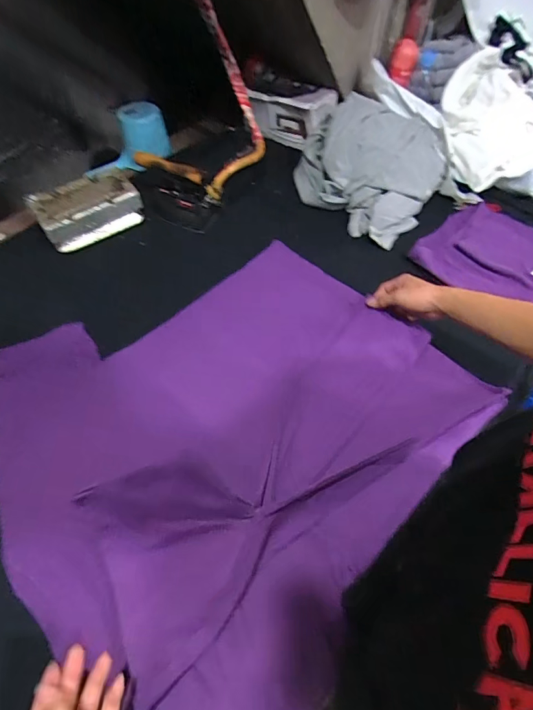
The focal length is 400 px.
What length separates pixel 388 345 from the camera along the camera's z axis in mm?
712

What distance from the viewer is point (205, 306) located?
0.753 meters

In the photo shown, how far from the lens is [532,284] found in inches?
31.31

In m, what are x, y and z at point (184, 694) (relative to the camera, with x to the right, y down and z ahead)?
(-0.099, 0.408, 0.482)

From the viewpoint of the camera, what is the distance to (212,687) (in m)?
0.492

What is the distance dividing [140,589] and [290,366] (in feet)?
1.290

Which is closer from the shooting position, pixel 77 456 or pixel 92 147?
pixel 77 456

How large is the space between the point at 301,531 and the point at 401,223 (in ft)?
2.233

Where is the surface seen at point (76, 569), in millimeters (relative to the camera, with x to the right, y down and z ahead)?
(-256, 288, 540)

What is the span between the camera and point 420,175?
92.7 cm

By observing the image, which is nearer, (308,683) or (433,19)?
(308,683)

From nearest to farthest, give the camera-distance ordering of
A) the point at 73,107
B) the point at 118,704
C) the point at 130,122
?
1. the point at 118,704
2. the point at 130,122
3. the point at 73,107

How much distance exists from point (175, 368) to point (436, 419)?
0.438 m

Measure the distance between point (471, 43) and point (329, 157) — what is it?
1.549 ft

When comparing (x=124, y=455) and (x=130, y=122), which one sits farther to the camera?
(x=130, y=122)

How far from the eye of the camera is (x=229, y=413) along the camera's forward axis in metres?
0.661

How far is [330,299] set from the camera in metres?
0.780

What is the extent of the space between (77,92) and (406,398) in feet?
4.294

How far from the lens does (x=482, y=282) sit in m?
0.814

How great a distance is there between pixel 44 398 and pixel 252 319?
38.6 centimetres

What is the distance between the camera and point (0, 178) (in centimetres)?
117.1

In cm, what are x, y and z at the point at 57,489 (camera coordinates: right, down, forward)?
(-30.9, 19.9, 59.5)

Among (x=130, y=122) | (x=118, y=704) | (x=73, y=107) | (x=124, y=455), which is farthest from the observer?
(x=73, y=107)
